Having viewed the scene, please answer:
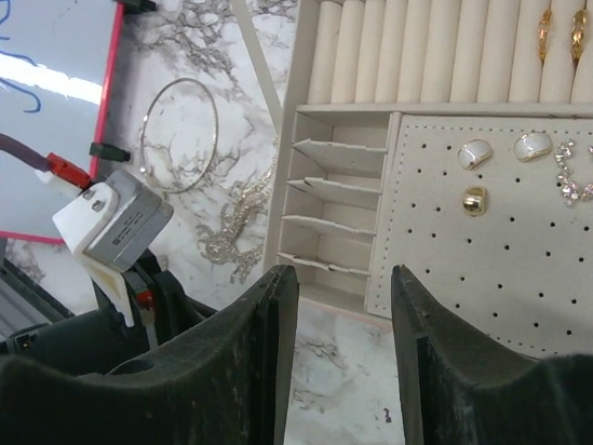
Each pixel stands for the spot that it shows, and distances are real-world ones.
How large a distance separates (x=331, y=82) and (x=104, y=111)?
0.31 m

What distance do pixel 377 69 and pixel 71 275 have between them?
18.15 inches

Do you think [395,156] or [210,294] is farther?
[210,294]

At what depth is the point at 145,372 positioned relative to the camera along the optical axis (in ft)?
0.23

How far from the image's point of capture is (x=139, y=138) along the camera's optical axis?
0.49 metres

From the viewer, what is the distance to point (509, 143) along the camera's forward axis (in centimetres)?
18.7

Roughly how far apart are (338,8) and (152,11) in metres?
0.30

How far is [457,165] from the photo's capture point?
20.0 cm

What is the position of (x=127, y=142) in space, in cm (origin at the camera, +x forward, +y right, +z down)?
(50.4, -17.0, -8.3)

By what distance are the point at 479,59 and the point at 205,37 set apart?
297 mm

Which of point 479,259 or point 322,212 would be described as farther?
point 322,212

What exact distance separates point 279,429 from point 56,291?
543mm

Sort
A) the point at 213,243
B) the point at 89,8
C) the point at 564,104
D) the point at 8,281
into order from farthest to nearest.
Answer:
1. the point at 8,281
2. the point at 89,8
3. the point at 213,243
4. the point at 564,104

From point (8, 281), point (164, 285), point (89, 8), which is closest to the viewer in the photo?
point (164, 285)

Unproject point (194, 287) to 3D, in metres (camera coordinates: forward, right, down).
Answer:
(0.428, -0.087, 0.057)

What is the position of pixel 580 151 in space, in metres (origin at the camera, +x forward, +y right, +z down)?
(0.169, 0.111, -0.028)

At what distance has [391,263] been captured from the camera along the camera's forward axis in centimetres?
21.5

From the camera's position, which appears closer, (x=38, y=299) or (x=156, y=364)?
(x=156, y=364)

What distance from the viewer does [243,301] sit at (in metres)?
0.11

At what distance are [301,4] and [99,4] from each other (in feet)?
1.01

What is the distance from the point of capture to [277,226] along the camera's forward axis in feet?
0.85

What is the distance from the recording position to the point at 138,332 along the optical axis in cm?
26.4

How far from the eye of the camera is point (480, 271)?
0.622ft
